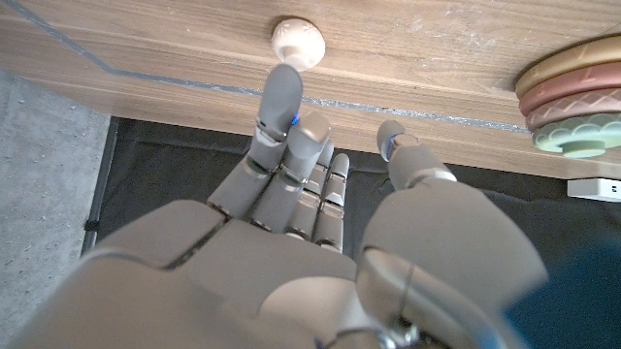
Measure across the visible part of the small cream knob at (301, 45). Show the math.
True span ~ 4.9 cm
Edge pixels: (274, 31), (323, 56)
Span in pixels = sqrt((323 - 274)**2 + (56 - 31)**2) = 55 px
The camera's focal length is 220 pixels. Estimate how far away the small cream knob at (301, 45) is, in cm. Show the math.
Depth = focal length * true span / span in pixels = 220 * 4.9 / 55 = 19.6 cm
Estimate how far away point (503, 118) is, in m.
0.32
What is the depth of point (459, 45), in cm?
19.7
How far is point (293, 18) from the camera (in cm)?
19.0
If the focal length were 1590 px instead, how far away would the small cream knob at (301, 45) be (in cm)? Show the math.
Depth = focal length * true span / span in pixels = 1590 * 4.9 / 55 = 141.7 cm
